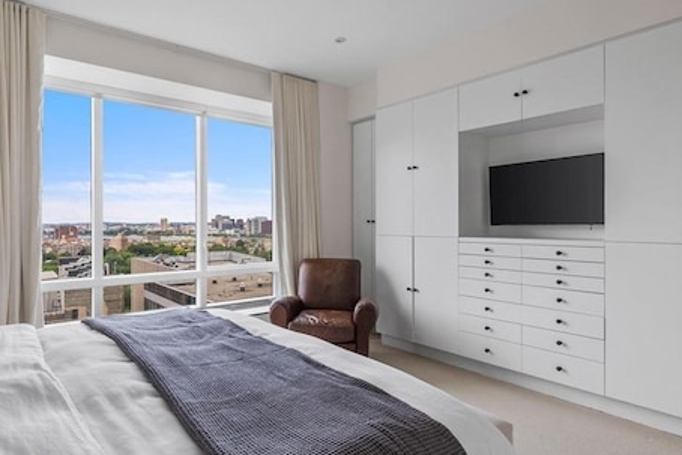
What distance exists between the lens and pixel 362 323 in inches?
140

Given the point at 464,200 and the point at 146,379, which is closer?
the point at 146,379

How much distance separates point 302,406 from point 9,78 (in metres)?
3.04

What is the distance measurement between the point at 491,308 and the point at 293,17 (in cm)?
272

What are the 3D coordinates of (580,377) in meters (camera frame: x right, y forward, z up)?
(1.61, 3.09, -1.02)

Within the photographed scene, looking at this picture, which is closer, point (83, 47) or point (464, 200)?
point (83, 47)

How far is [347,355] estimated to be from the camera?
1.88 m

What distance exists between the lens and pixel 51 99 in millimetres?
3465

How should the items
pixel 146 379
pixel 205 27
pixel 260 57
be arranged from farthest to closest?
pixel 260 57 → pixel 205 27 → pixel 146 379

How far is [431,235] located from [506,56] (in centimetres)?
154

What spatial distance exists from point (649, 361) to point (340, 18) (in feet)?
10.1

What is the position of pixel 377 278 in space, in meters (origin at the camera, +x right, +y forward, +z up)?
(0.36, 4.53, -0.53)

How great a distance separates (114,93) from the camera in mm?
3755

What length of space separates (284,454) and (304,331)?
261 cm

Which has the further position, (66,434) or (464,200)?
(464,200)

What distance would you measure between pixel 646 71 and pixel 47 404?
3464 mm

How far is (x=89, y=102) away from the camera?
11.9ft

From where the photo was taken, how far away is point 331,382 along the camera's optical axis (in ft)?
4.99

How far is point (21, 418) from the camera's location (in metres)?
1.10

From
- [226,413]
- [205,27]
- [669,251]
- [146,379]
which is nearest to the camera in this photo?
[226,413]

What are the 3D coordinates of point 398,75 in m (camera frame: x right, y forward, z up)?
(0.53, 4.22, 1.44)

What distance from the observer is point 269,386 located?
1.49 m

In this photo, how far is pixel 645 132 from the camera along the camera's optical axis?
9.27 ft
